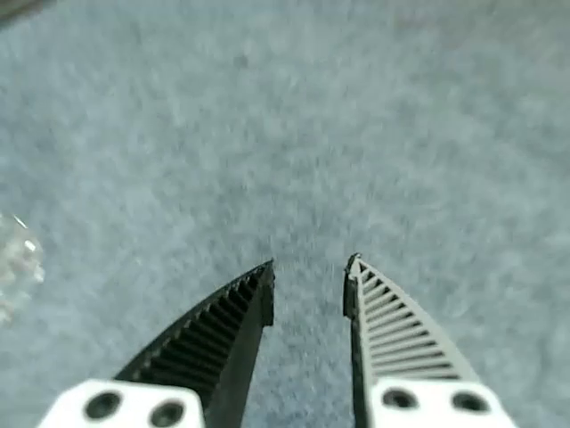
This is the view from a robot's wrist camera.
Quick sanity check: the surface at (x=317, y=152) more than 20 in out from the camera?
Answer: nope
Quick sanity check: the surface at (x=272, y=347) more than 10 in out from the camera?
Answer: nope
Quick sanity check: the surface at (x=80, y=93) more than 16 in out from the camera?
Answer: nope
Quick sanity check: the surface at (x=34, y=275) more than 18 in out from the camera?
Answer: nope
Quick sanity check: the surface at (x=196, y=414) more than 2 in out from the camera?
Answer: yep
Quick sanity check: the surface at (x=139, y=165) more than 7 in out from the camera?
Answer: yep
